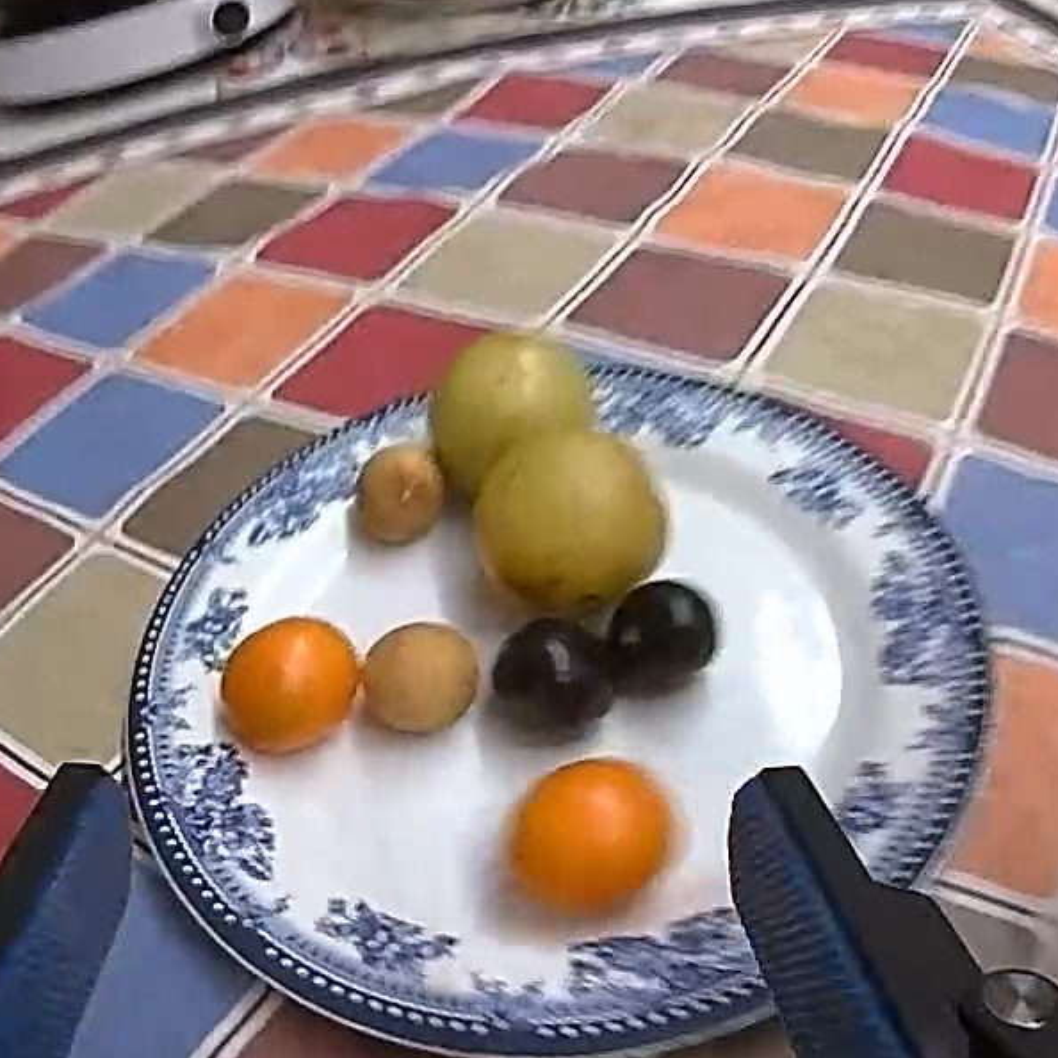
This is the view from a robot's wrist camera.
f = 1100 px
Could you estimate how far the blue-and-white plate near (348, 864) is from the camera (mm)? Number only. 236
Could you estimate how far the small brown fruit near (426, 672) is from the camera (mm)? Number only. 254
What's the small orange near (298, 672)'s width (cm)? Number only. 3.5
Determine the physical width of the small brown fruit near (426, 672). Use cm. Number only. 2.7
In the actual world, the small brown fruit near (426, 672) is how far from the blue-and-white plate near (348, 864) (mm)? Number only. 49
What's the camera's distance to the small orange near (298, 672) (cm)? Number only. 25.6
